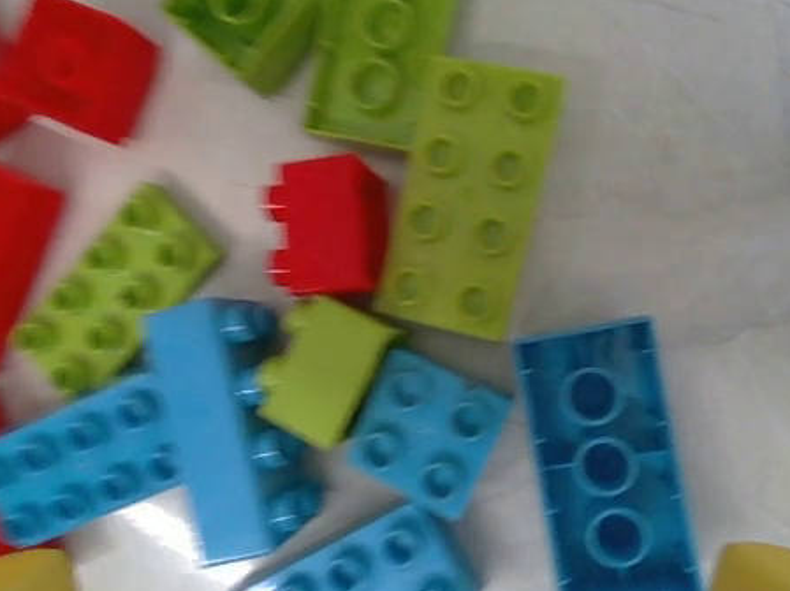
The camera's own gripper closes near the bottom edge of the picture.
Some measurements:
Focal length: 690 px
To line the gripper up with the lime brick at (488, 122), it should move 0.9 inches to the right and 1.7 inches up.
The blue brick at (254, 495) sits 3.0 inches from the gripper's fingertips.
The TCP must translate sideways to align with the blue lego at (613, 500), by 2.0 inches to the right.
